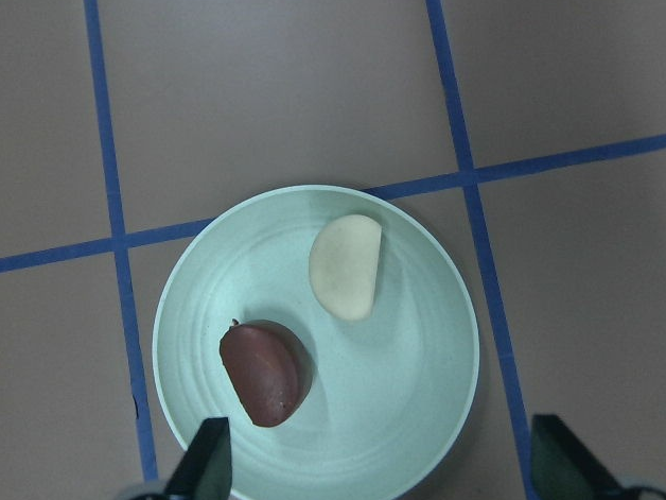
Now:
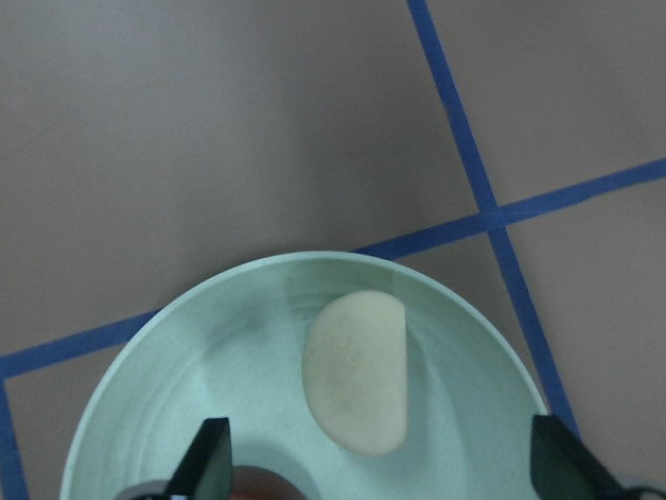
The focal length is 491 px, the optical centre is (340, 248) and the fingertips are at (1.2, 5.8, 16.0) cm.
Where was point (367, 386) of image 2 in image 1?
[348, 275]
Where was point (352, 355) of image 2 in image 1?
[341, 254]
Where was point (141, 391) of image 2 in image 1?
[209, 264]
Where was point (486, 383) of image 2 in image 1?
[440, 293]
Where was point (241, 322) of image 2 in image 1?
[276, 229]
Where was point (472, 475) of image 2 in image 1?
[423, 355]
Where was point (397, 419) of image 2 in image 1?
[365, 298]
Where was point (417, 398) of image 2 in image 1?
[392, 297]
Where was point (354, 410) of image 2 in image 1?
[338, 289]
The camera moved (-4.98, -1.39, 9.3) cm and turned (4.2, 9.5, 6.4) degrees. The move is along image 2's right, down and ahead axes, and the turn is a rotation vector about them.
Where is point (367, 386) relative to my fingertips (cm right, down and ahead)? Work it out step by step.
In image 1: (348, 275)
Lens distortion: small
Without the rotation = (348, 275) rotated by (-4.2, -9.5, -6.4) degrees = (271, 315)
Disparity in x = 271 - 367 = -96 px
Pixels from centre = 271 - 340 = -69 px
Depth = (focal length * move right - pixels from centre * move ahead) / disparity = (491 * (-4.98) - (-69) * 9.3) / (-96) = (-2445.18 - (-641.7)) / (-96) = -1803.48 / (-96) = 18.8 cm
Right of the camera = (x - centre x) * depth / focal length = (367 - 340) * 18.8 / 491 = 1.0 cm
Down from the camera = (y - centre y) * depth / focal length = (386 - 248) * 18.8 / 491 = 5.3 cm
Offset = (right, down, depth) - fingertips = (1.0, 5.3, 18.8) - (1.2, 5.8, 16.0) = (-0.2, -0.5, 2.8) cm
Would closing now pinch that exact spot? no
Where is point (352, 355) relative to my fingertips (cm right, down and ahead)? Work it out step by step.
In image 1: (341, 254)
Lens distortion: small
Without the rotation = (341, 254) rotated by (-4.2, -9.5, -6.4) degrees = (262, 295)
Disparity in x = 262 - 352 = -90 px
Pixels from centre = 262 - 340 = -78 px
Depth = (focal length * move right - pixels from centre * move ahead) / disparity = (491 * (-4.98) - (-78) * 9.3) / (-90) = (-2445.18 - (-725.4)) / (-90) = -1719.78 / (-90) = 19.1 cm
Right of the camera = (x - centre x) * depth / focal length = (352 - 340) * 19.1 / 491 = 0.5 cm
Down from the camera = (y - centre y) * depth / focal length = (355 - 248) * 19.1 / 491 = 4.2 cm
Offset = (right, down, depth) - fingertips = (0.5, 4.2, 19.1) - (1.2, 5.8, 16.0) = (-0.7, -1.6, 3.1) cm
Would closing now pinch that exact spot? no
